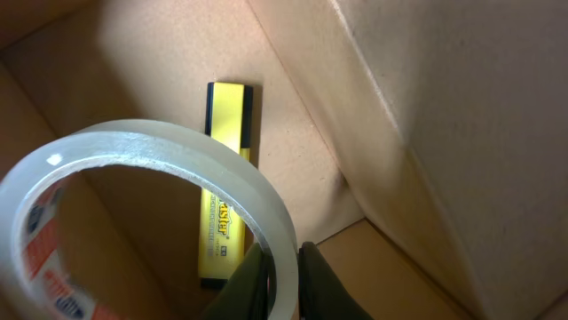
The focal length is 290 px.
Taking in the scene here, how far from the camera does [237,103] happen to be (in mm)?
148

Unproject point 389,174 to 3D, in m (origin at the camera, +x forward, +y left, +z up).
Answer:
(0.095, -0.036, -0.005)

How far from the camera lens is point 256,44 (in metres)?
0.16

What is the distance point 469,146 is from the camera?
0.07 meters

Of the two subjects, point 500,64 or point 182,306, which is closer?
point 500,64

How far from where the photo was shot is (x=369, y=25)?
6.8 cm

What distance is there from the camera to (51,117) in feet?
0.51

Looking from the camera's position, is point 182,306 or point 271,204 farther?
point 182,306

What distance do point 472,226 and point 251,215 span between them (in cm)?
6.0

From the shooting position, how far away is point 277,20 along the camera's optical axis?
11.9 centimetres

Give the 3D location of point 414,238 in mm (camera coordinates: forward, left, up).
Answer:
(105, -49, -29)

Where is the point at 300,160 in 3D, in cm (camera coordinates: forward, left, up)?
(16.8, -1.1, -0.1)

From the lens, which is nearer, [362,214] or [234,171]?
[234,171]

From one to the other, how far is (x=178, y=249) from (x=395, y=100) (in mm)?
151

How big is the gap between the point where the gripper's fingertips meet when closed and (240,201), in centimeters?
3.1

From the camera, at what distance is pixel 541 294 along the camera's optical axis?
82 millimetres

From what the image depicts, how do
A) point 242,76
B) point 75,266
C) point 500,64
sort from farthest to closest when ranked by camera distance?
point 242,76 → point 75,266 → point 500,64

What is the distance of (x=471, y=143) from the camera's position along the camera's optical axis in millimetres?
75

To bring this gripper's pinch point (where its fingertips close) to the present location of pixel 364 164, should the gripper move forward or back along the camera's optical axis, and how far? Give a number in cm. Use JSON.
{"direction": "forward", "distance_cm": 2.0}

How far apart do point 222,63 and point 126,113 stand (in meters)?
0.06

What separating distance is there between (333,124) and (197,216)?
0.319ft

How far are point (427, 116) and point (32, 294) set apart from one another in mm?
133

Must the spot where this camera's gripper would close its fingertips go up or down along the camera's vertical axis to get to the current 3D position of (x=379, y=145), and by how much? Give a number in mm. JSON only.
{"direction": "up", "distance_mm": 39}

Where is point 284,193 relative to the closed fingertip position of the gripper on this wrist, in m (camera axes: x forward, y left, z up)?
(0.075, -0.002, 0.015)

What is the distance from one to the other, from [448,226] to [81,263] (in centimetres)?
14.9

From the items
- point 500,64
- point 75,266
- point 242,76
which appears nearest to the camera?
point 500,64

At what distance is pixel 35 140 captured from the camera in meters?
0.14
